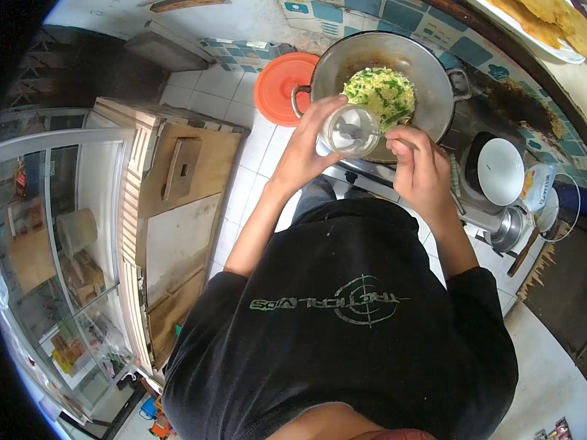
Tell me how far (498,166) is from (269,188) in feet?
2.270

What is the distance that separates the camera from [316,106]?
0.276m

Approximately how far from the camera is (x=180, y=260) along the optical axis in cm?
114.0

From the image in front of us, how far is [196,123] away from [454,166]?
0.945 meters

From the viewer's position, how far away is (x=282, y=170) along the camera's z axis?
1.067 feet

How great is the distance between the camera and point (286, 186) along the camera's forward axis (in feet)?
1.088

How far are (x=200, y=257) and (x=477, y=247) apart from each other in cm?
203.2

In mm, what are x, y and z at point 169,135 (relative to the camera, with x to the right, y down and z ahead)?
(-461, -297, 687)

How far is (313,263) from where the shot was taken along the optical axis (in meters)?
0.310

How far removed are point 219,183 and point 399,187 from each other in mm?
1149

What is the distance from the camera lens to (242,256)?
0.376 m

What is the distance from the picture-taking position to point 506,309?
1109 millimetres

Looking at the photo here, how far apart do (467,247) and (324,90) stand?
47.6 centimetres

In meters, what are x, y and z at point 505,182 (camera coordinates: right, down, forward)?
(0.669, -0.124, 0.473)

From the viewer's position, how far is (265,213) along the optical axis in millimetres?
357

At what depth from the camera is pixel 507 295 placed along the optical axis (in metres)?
1.136

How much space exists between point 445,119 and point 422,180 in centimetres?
41.1

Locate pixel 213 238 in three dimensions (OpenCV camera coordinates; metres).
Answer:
(-0.546, 0.123, 1.473)
